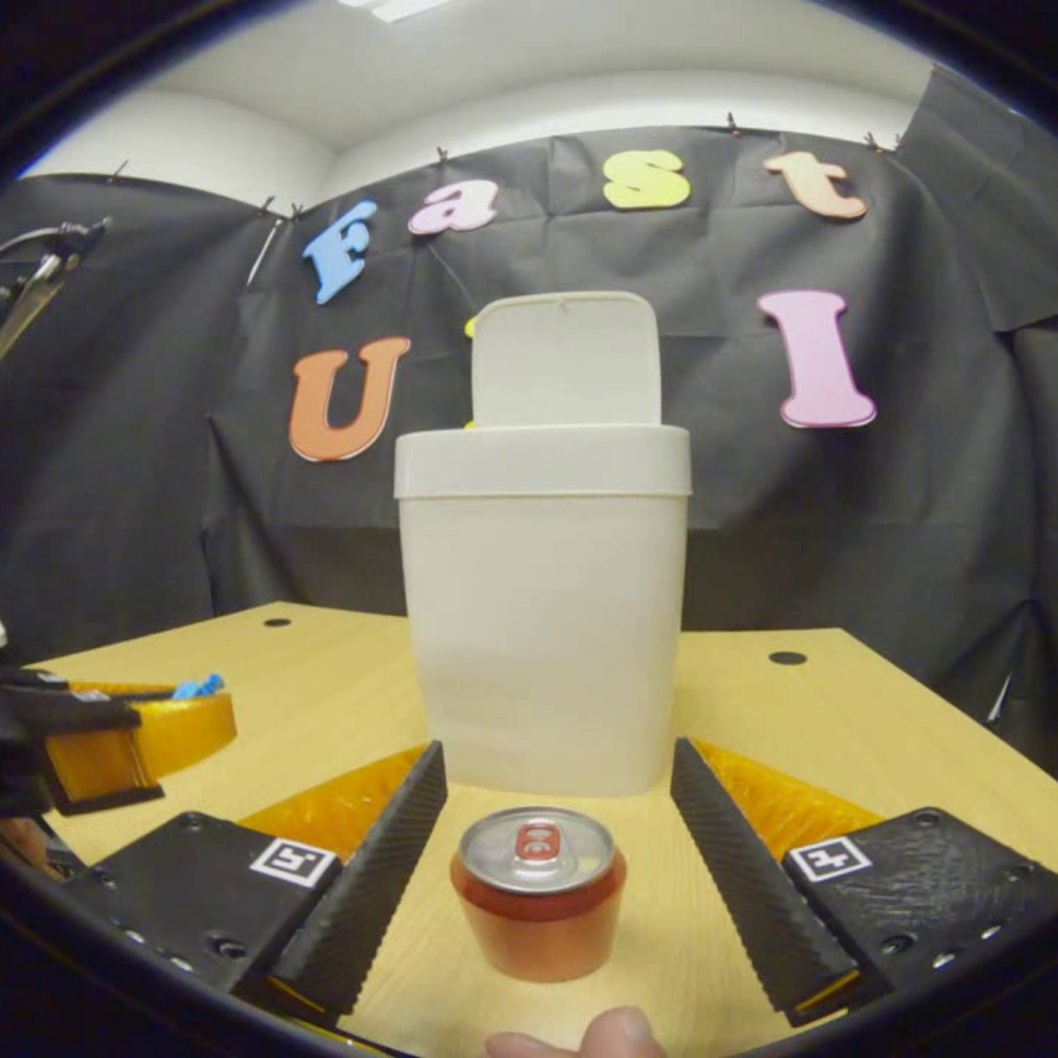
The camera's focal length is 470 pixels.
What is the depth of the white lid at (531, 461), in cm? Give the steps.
Actual span ≈ 18.9 cm
Edges: (395, 463), (688, 460)
Apparent span = √((688 − 395)² + (463 − 460)²) = 293 px
Depth = focal length × actual span ÷ apparent span = 470 × 18.9 ÷ 293 = 30.3 cm
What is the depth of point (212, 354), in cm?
92.1
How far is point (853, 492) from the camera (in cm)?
65.5
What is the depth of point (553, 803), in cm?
30.6
